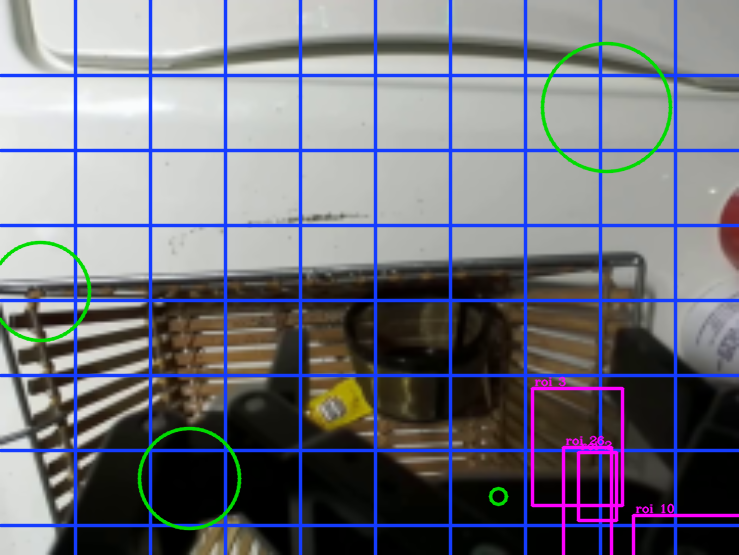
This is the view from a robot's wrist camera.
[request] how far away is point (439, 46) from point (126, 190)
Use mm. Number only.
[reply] 185
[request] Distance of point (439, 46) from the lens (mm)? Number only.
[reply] 298
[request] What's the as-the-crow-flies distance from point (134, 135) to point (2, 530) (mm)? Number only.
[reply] 288
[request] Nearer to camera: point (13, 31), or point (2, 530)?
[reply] point (13, 31)
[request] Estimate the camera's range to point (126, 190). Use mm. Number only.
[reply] 305
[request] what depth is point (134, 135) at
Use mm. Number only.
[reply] 297
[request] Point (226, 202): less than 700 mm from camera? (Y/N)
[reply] Y
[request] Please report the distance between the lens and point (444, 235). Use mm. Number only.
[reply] 323
